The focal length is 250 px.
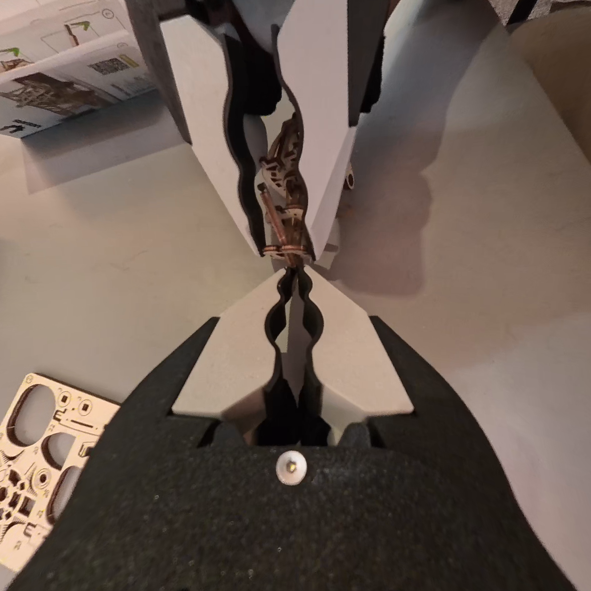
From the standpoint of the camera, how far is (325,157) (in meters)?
0.104

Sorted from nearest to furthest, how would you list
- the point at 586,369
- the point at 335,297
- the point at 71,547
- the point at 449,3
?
1. the point at 71,547
2. the point at 335,297
3. the point at 586,369
4. the point at 449,3

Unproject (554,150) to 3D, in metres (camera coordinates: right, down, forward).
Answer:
(0.174, -0.098, 0.166)

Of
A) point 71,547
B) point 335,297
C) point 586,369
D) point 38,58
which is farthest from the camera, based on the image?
point 38,58

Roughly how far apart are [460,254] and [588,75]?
0.697ft

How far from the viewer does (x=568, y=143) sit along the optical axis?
16.6cm

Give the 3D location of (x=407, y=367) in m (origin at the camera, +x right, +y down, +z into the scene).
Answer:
(0.035, 0.022, 0.076)

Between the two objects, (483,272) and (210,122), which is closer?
(210,122)

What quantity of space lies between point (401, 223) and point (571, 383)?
124mm

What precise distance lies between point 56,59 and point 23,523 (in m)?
0.280

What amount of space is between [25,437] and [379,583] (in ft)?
0.734

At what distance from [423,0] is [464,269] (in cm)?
26.3

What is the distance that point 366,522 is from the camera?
43mm

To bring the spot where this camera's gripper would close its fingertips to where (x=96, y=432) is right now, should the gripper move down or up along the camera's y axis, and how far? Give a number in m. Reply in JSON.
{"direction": "down", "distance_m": 0.096}

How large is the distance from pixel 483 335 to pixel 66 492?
0.256m

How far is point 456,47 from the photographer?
0.204 metres

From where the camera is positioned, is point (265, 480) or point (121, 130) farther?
point (121, 130)

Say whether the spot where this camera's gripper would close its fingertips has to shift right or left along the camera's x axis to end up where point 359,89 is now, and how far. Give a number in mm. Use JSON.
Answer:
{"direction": "right", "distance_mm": 23}

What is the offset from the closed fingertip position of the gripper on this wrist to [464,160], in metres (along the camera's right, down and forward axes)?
(0.118, -0.080, 0.021)

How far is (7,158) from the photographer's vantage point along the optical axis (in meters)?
0.238

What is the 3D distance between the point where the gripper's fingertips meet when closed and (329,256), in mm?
29

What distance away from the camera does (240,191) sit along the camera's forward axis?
12.1 centimetres

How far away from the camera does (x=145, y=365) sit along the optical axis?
161 mm

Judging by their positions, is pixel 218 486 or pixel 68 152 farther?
pixel 68 152

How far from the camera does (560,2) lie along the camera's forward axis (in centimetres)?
30.7

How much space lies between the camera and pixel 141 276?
0.181 m

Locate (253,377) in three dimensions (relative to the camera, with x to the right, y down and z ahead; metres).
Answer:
(-0.012, 0.024, 0.072)
